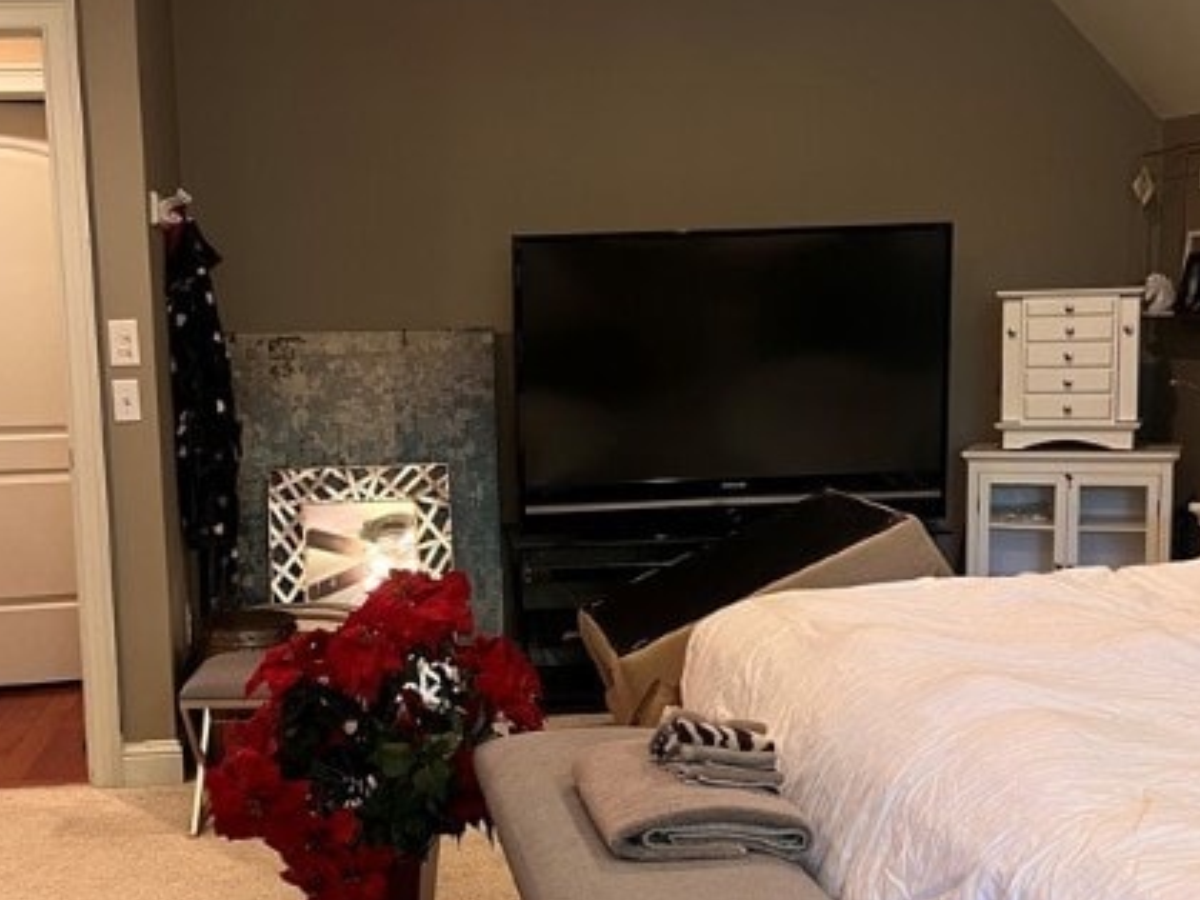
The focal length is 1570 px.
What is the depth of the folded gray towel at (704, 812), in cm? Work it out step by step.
Opposite edges: (575, 794), (811, 836)
Real size: about 32.4 cm
Apparent size = sqrt((811 - 575)^2 + (836 - 794)^2) = 240 px
Distance from the camera = focal length * real size / apparent size = 1570 * 32.4 / 240 = 211.9 cm
